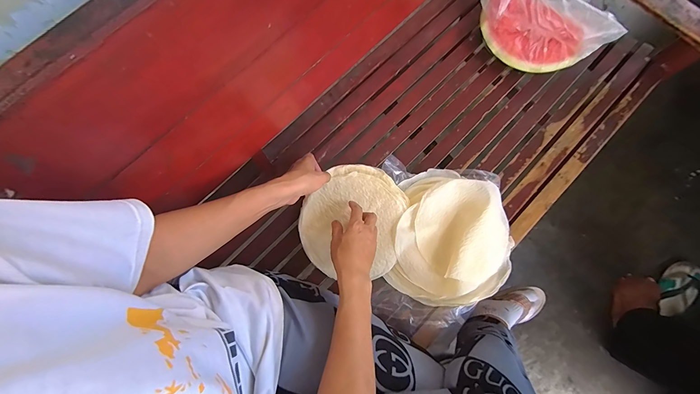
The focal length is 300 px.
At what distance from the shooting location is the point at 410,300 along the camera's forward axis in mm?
531

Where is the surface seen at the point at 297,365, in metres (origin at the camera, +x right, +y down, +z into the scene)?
(-0.066, 0.212, 0.378)

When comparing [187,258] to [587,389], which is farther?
[587,389]

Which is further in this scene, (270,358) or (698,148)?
(698,148)

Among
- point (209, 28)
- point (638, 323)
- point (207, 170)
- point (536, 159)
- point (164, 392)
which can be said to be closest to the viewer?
point (164, 392)

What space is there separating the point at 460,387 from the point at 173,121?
0.464 metres

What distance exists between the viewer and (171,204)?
40.1 centimetres

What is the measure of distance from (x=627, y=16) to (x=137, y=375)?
1733 millimetres

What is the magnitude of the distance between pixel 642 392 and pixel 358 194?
1.003 metres

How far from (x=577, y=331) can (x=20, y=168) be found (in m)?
1.213

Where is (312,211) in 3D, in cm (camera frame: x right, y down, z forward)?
(-7.0, 2.7, 56.3)

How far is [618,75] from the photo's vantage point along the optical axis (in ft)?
2.033

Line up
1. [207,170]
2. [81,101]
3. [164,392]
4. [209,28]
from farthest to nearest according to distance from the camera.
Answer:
[207,170], [209,28], [81,101], [164,392]

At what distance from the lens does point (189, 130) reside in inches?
13.52

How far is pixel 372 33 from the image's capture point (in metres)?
0.469

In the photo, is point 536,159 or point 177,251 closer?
point 177,251

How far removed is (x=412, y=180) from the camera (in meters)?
0.577

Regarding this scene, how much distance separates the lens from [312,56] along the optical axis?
40.9 cm

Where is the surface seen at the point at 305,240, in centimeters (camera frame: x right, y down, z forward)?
(-8.2, 8.0, 55.7)

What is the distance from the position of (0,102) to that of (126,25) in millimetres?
103

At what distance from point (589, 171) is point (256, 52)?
1.166 meters

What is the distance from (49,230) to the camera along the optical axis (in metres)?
0.212

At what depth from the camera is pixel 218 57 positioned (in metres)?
0.309
